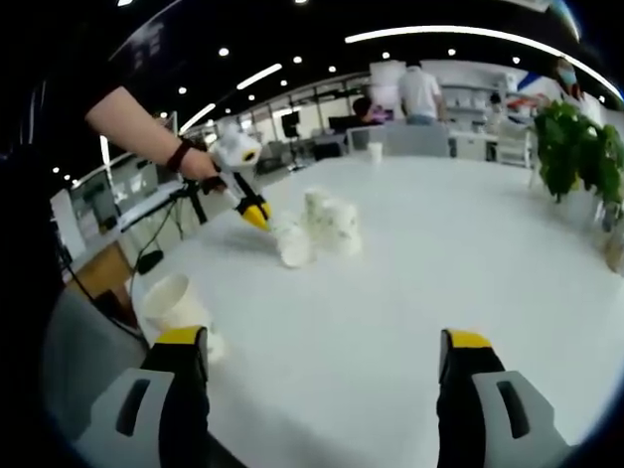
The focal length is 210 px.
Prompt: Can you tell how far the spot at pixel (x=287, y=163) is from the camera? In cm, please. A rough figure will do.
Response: 509

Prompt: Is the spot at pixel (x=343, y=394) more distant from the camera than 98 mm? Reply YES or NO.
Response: YES.

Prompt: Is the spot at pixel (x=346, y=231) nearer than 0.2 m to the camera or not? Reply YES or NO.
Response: NO.

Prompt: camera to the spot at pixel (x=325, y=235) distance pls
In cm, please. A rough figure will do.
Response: 34

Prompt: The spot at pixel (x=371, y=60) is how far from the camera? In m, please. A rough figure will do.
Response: 3.62

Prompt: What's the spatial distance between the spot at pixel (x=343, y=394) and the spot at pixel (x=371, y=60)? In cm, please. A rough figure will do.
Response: 570

